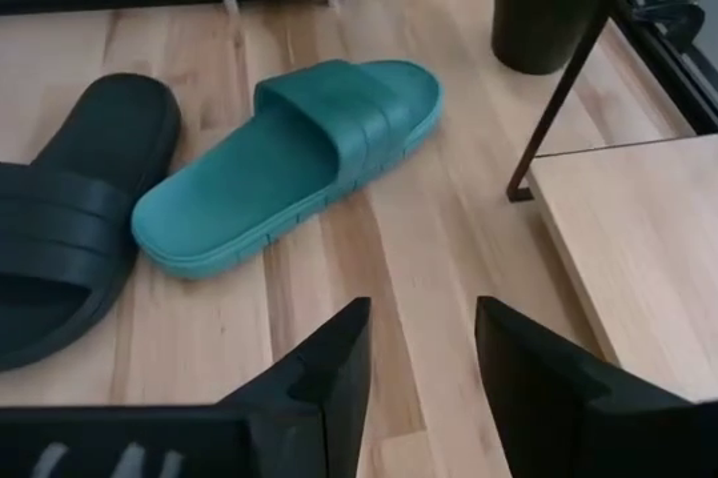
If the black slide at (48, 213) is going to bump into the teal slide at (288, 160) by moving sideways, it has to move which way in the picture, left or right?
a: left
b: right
b: right

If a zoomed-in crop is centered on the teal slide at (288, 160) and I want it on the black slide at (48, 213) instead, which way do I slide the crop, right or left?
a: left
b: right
a: left

